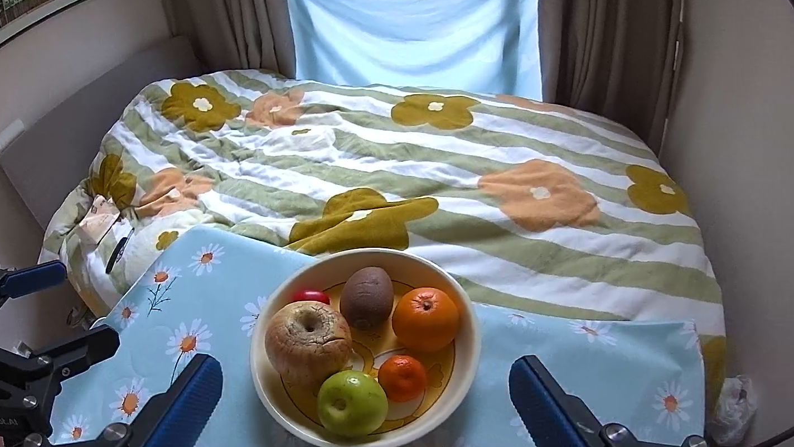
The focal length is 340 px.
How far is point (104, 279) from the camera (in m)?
0.719
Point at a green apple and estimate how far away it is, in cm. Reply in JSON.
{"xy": [354, 403], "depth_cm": 22.6}
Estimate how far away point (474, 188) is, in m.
0.726
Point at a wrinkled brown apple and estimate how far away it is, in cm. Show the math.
Position in the image: (307, 337)
Opposite edges: (275, 368), (340, 314)
Apparent size = √((340 − 275)² + (368 − 314)²) = 85 px
True size ≈ 6.7 cm
Depth = focal length × true size / apparent size = 340 × 6.7 / 85 = 26.8 cm
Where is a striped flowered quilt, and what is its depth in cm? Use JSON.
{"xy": [546, 209], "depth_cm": 64.4}
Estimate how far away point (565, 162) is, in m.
0.756
